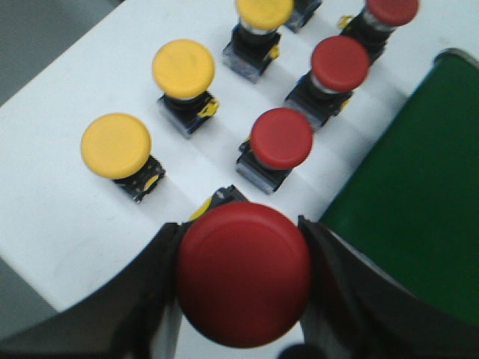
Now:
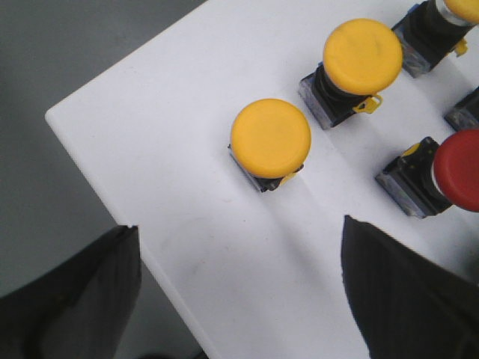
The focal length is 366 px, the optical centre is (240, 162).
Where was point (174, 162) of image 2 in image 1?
[54, 194]
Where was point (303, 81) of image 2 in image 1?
[159, 101]
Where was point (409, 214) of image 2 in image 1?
[268, 192]
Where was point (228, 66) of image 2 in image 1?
[93, 101]
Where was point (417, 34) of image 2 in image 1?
[239, 48]
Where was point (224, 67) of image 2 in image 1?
[89, 102]
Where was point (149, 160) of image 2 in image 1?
[28, 197]
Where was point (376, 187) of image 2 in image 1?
[238, 177]
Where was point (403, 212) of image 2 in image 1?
[264, 192]
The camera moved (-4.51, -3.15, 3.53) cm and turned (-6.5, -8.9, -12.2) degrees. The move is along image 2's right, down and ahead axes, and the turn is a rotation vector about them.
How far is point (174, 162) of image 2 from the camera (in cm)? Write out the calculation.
Same point in image 1: (54, 194)
Lens distortion: small
With the camera's turn undone = (54, 194) rotated by (6.5, 8.9, 12.2) degrees = (122, 120)
Parallax in x = 122 − 174 = -52 px
Pixels from centre = 122 − 240 = -118 px
Depth = (focal length × move right − pixels from centre × move ahead) / parallax = (366 × (-4.51) − (-118) × 3.53) / (-52) = (-1650.66 − (-416.54)) / (-52) = -1234.12 / (-52) = 23.7 cm
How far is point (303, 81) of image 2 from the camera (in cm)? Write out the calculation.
Same point in image 1: (159, 101)
Lens distortion: small
With the camera's turn undone = (159, 101) rotated by (6.5, 8.9, 12.2) degrees = (234, 49)
Parallax in x = 234 − 303 = -69 px
Pixels from centre = 234 − 240 = -6 px
Depth = (focal length × move right − pixels from centre × move ahead) / parallax = (366 × (-4.51) − (-6) × 3.53) / (-69) = (-1650.66 − (-21.18)) / (-69) = -1629.48 / (-69) = 23.6 cm
